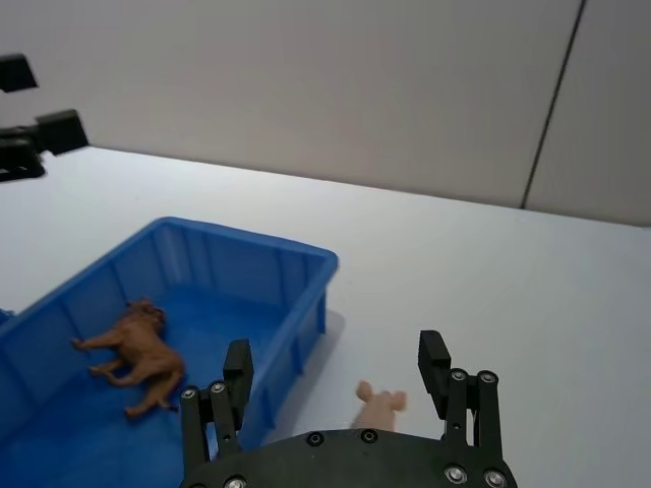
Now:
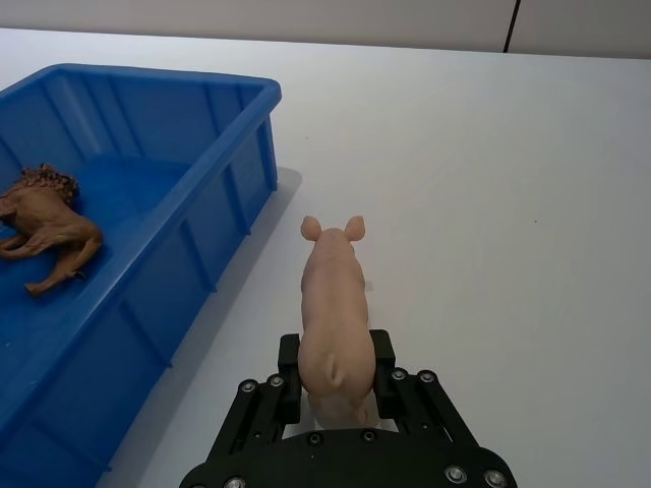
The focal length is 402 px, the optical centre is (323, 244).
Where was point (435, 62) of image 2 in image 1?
[462, 214]
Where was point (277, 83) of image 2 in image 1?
[335, 255]
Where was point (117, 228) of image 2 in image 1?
[194, 357]
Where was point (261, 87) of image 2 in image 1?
[324, 259]
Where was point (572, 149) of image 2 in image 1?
[579, 316]
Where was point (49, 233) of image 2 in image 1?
[147, 364]
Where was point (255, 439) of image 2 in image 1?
on the gripper
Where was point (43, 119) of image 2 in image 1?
[147, 260]
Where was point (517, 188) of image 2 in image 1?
[529, 352]
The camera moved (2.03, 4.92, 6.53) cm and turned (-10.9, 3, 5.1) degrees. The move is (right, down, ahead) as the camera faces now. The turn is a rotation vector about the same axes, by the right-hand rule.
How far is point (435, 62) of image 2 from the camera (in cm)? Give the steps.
In image 1: (462, 214)
Lens distortion: small
Without the rotation = (462, 214) rotated by (10.9, -3, -5.1) degrees = (437, 125)
Parallax in y = 125 - 62 = 63 px
Pixels from centre = 125 - 244 = -119 px
Depth = (focal length × move down - pixels from centre × move ahead) / parallax = (402 × 4.92 - (-119) × 6.53) / 63 = (1977.84 - (-777.07)) / 63 = 2754.91 / 63 = 43.7 cm
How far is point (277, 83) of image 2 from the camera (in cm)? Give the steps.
In image 1: (335, 255)
Lens distortion: small
Without the rotation = (335, 255) rotated by (10.9, -3, -5.1) degrees = (311, 178)
Parallax in y = 178 - 83 = 95 px
Pixels from centre = 178 - 244 = -66 px
Depth = (focal length × move down - pixels from centre × move ahead) / parallax = (402 × 4.92 - (-66) × 6.53) / 95 = (1977.84 - (-430.98)) / 95 = 2408.82 / 95 = 25.4 cm
